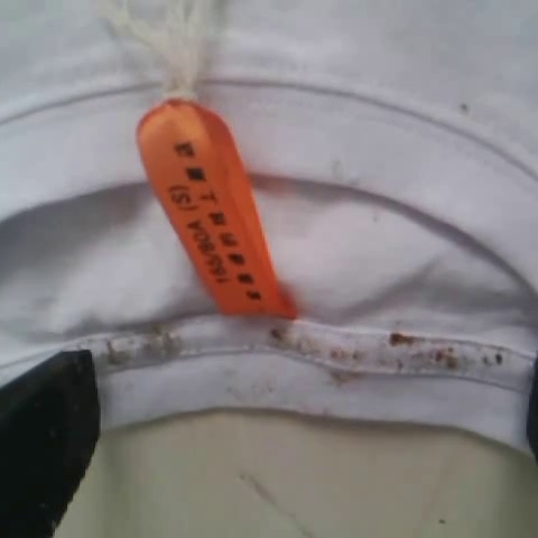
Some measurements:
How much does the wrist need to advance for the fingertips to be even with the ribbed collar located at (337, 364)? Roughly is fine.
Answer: 1 cm
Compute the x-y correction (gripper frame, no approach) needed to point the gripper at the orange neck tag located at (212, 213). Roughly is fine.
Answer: left 2 cm; up 4 cm
